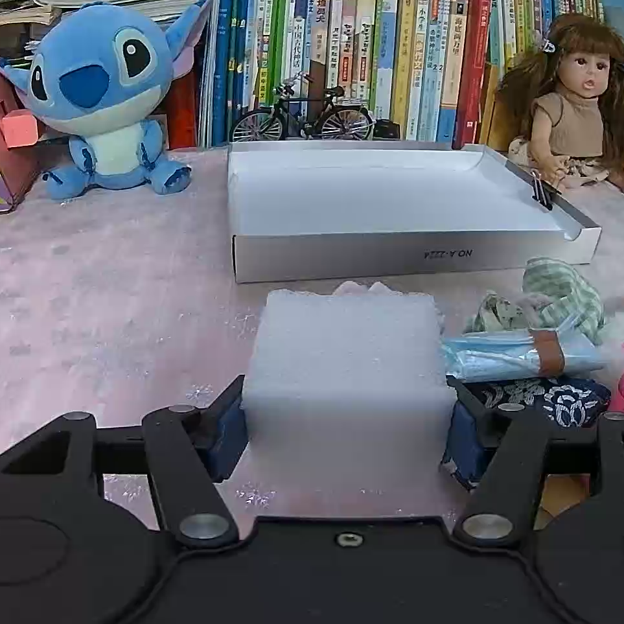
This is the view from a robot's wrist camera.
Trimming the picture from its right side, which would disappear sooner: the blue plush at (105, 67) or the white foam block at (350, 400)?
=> the white foam block
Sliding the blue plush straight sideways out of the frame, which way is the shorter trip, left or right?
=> left
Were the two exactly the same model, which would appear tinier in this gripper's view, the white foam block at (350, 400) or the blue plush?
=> the blue plush
